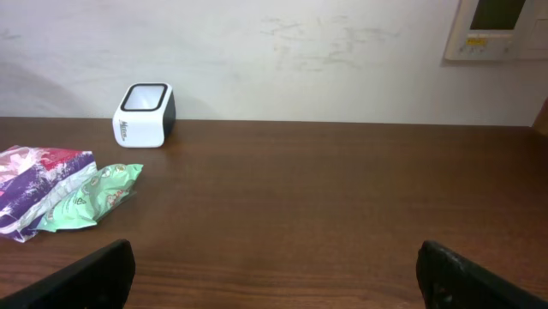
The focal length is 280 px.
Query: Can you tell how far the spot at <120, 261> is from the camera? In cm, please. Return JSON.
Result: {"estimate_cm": 8.8}
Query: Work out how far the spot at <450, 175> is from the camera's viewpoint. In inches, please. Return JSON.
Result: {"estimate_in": 17.7}
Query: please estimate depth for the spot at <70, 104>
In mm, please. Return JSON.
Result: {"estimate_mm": 632}
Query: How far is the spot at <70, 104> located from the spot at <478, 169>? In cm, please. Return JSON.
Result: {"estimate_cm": 83.9}
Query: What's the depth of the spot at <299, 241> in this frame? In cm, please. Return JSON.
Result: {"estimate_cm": 32.5}
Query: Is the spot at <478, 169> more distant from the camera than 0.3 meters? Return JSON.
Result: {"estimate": true}
